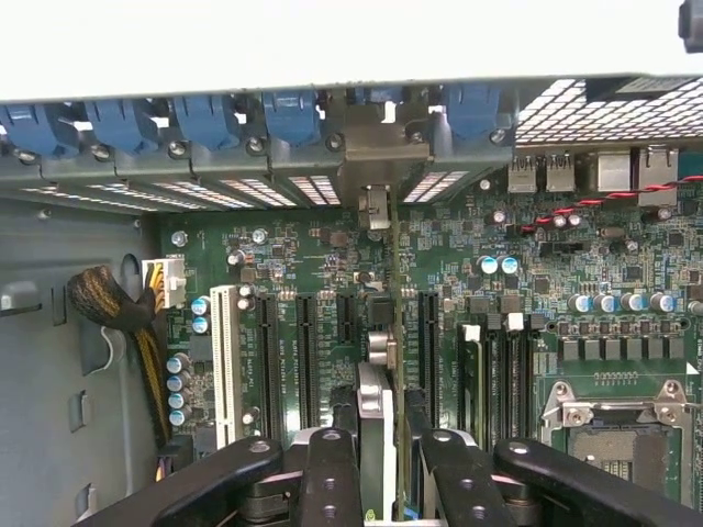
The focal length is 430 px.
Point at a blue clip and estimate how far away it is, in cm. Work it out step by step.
Location: (291, 115)
Opposite edges: (266, 120), (318, 116)
Apparent span = sqrt((318 - 266)**2 + (120 - 116)**2) = 52 px
True span ~ 1.2 cm
Depth = focal length * true span / apparent span = 430 * 1.2 / 52 = 9.9 cm
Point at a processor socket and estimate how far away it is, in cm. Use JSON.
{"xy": [615, 429], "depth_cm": 21.6}
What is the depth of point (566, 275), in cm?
21.6
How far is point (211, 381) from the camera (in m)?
0.223
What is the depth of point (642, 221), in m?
0.213
